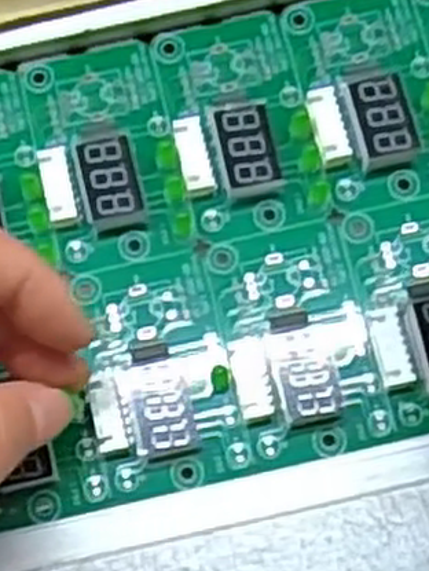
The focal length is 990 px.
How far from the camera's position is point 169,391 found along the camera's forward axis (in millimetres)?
249

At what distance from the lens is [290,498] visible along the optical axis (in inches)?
9.21

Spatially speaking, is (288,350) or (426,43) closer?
(288,350)

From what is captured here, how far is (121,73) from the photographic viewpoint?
0.920ft

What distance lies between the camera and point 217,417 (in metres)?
0.247

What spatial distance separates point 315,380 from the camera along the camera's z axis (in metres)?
0.250

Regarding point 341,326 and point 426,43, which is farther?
point 426,43

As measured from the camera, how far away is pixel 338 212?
0.268 metres

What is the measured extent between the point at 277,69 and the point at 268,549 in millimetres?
132

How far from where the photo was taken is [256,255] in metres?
0.263

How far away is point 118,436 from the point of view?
0.241 meters

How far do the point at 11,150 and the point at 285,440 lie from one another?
10.8 centimetres

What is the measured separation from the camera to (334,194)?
0.270 metres

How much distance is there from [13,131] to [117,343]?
0.220 feet

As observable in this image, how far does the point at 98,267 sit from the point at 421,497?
102 millimetres

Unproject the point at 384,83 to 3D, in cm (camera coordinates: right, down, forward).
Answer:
(4.5, -5.3, 27.2)

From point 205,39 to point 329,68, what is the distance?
35mm

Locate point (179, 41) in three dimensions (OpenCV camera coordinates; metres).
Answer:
(-0.010, -0.066, 0.284)

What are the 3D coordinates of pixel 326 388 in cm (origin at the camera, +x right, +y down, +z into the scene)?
(2.8, 2.6, 25.0)

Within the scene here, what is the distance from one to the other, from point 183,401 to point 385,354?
0.171ft
